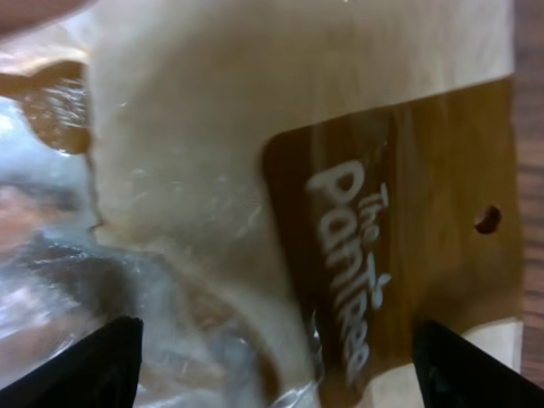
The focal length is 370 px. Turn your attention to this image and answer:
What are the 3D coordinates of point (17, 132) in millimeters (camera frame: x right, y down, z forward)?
(-61, -17, 89)

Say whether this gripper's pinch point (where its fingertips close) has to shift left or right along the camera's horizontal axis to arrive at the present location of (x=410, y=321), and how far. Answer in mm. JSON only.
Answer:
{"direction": "right", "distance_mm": 34}

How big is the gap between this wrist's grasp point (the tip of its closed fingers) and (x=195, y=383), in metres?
0.029

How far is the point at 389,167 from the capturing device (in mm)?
84

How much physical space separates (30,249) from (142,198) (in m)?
0.035

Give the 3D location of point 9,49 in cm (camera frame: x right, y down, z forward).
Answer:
(-6.5, -3.8, 9.1)

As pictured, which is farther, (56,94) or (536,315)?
(536,315)

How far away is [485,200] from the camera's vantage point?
90 millimetres

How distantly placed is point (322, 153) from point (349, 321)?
44mm

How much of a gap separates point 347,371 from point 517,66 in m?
0.089

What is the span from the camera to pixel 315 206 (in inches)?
3.42

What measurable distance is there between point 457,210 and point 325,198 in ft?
0.109

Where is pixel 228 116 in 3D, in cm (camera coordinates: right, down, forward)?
(-1.0, -2.0, 8.4)

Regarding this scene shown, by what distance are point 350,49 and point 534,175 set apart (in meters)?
0.060

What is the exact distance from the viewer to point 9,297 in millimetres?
101

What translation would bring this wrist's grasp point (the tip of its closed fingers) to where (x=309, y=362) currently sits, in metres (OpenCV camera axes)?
(0.008, 0.008, 0.004)

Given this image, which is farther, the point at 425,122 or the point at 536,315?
the point at 536,315

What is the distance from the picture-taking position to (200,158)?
0.087 m

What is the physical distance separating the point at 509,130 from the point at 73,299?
0.120 m

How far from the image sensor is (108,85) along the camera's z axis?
8.4cm

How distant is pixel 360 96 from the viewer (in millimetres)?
81

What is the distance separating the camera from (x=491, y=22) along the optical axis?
0.273 ft

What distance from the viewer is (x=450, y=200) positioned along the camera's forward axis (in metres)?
0.088

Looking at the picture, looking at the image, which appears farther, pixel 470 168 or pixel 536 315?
pixel 536 315
